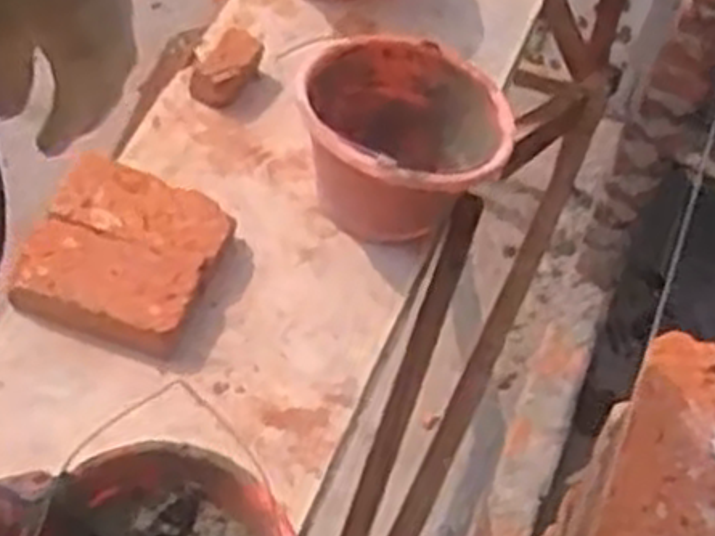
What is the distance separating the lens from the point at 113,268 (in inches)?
52.68

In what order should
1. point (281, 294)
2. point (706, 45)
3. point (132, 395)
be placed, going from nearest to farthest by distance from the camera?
1. point (132, 395)
2. point (281, 294)
3. point (706, 45)

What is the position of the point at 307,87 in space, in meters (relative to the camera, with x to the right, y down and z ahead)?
(-0.059, -0.206, 1.423)

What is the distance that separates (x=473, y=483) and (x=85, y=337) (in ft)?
4.88

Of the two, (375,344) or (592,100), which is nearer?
(375,344)

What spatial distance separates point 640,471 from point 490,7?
1.35m

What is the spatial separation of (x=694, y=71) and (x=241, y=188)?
1213 mm

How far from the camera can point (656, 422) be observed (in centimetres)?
63.7

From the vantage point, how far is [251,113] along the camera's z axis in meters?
1.59

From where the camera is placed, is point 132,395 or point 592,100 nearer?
point 132,395

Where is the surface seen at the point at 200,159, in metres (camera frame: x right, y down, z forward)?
(-0.199, -0.135, 1.545)

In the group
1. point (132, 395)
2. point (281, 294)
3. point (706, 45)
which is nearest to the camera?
point (132, 395)

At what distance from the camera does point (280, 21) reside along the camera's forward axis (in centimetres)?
174.6

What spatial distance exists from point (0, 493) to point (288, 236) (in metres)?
0.51

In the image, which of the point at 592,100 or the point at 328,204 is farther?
the point at 592,100

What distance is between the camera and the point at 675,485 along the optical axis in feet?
2.01

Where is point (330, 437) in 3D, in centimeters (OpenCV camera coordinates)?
(-3.1, 18.6, 133.1)

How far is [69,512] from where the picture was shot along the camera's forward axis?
1074 mm

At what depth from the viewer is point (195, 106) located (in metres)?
1.57

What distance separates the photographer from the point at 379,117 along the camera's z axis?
4.988 feet

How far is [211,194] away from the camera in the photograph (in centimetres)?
151.0

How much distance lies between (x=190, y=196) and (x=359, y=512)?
1.511 ft

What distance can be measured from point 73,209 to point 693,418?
0.90 metres
